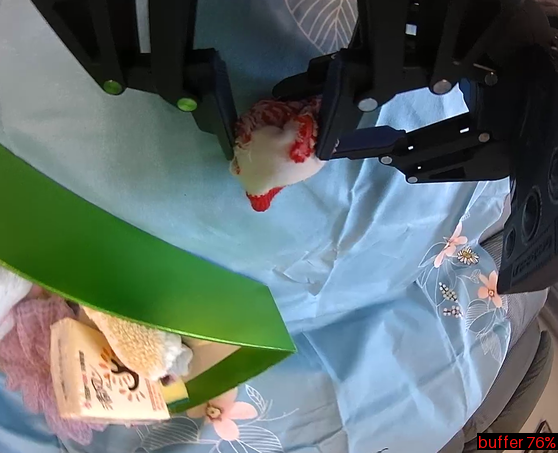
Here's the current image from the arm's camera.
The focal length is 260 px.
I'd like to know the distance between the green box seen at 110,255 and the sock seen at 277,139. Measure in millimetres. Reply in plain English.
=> A string stretched from the green box seen at 110,255 to the sock seen at 277,139 would measure 104 millimetres.
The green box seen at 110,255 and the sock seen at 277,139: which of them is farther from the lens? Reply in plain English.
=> Between the green box seen at 110,255 and the sock seen at 277,139, the one lying at greater depth is the green box.
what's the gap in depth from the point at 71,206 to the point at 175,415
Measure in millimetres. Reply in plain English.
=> Seen from the camera, the point at 175,415 lies further off than the point at 71,206 by about 119 millimetres.
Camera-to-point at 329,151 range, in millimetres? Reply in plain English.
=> The distance between the camera and the point at 329,151 comes out to 106 millimetres.
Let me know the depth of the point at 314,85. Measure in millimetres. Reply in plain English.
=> From the viewpoint of this photo, the point at 314,85 is 103 millimetres away.
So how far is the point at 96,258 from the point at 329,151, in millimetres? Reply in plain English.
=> The Euclidean distance from the point at 96,258 to the point at 329,151 measures 125 millimetres.
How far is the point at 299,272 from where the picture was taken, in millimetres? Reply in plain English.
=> The point at 299,272 sits 253 millimetres from the camera.
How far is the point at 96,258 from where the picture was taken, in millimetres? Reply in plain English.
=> The scene depth at the point at 96,258 is 103 millimetres.
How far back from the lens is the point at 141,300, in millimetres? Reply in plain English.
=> From the lens, the point at 141,300 is about 111 millimetres away.
